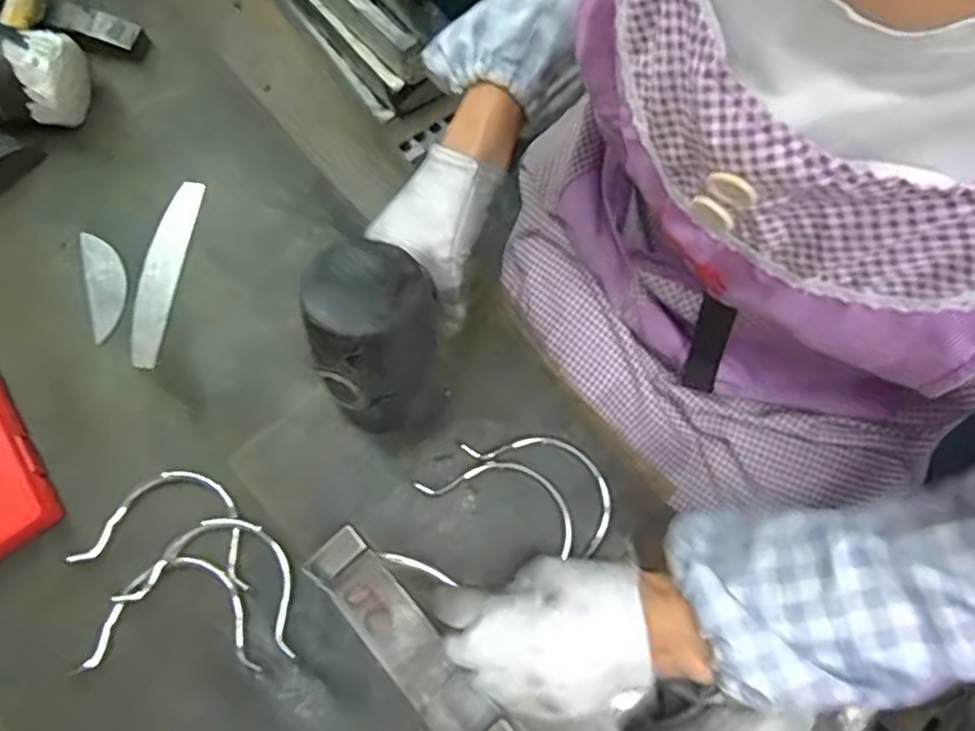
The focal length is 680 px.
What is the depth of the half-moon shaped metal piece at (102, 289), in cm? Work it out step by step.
Edges: (84, 232), (102, 344)
True size ~ 9.0 cm
Size in the image = sqrt((102 - 84)**2 + (344 - 232)**2) = 113 px
Depth = focal length * true size / size in the image = 680 * 9.0 / 113 = 54.2 cm
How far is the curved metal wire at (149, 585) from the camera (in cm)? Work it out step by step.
Edges: (77, 669), (261, 667)
True size ~ 12.1 cm
Size in the image = sqrt((261 - 77)**2 + (669 - 667)**2) = 184 px
Depth = focal length * true size / size in the image = 680 * 12.1 / 184 = 44.7 cm
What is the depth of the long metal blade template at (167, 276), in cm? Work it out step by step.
Edges: (187, 181), (135, 368)
True size ~ 15.3 cm
Size in the image = sqrt((187 - 135)**2 + (368 - 181)**2) = 194 px
Depth = focal length * true size / size in the image = 680 * 15.3 / 194 = 53.6 cm
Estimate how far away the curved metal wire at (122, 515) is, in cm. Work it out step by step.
Edges: (65, 560), (236, 573)
True size ~ 11.8 cm
Size in the image = sqrt((236 - 65)**2 + (573 - 560)**2) = 171 px
Depth = focal length * true size / size in the image = 680 * 11.8 / 171 = 46.9 cm
